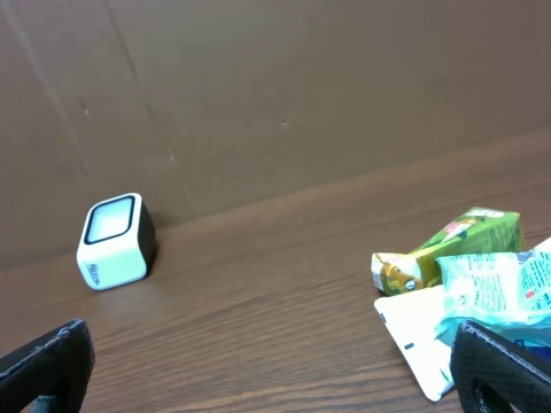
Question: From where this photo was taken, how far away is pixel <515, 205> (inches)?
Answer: 16.5 inches.

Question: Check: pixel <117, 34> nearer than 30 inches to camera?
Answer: Yes.

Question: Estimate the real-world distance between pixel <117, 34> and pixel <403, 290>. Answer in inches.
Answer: 20.0 inches.

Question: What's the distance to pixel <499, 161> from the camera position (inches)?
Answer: 20.4 inches.

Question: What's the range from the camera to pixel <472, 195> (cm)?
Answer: 46.3 centimetres.

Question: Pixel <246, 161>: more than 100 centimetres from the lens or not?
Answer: No.

